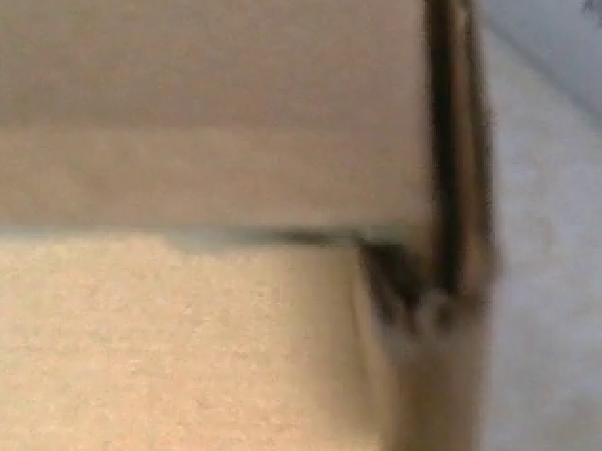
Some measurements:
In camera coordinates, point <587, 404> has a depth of 12.4 inches.
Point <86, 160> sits 1.9 inches from the camera.
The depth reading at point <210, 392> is 4.0 inches.
